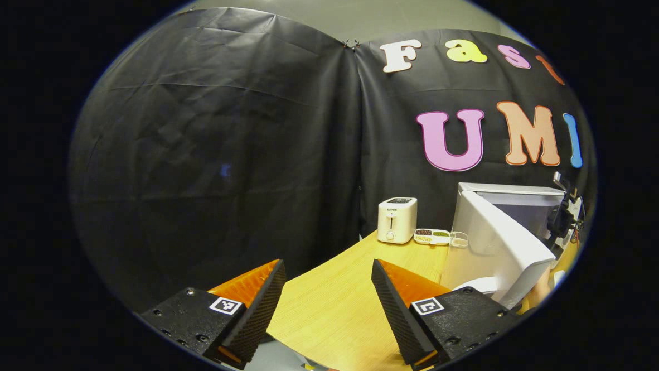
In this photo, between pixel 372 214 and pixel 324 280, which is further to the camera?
pixel 372 214

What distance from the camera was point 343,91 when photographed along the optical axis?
32.01 inches

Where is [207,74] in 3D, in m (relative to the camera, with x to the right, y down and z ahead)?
(-0.391, -0.404, 0.362)

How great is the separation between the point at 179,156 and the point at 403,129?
905mm

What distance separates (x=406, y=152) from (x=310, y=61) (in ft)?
2.248

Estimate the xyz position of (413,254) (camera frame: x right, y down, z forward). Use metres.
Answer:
(0.273, 0.256, 0.496)

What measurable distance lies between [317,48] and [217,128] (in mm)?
746

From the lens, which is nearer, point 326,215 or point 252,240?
point 252,240

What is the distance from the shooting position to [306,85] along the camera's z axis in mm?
647

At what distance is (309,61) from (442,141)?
0.746 m

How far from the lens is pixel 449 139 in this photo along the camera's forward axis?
61.7cm

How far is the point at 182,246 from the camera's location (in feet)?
1.140

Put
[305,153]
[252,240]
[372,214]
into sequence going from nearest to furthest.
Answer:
[252,240] → [305,153] → [372,214]

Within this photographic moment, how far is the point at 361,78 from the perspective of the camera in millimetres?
916

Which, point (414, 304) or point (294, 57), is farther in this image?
point (294, 57)

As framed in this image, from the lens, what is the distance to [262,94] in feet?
1.692

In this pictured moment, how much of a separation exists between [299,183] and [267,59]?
0.580 metres

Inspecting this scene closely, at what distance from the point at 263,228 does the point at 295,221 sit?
0.126m

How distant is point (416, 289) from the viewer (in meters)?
0.078

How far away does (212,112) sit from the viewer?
1.331 feet

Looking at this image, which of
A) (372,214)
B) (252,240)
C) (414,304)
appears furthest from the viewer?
(372,214)

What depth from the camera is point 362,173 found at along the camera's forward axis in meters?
0.903

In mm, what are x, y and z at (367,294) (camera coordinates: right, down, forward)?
(80, 263, 307)
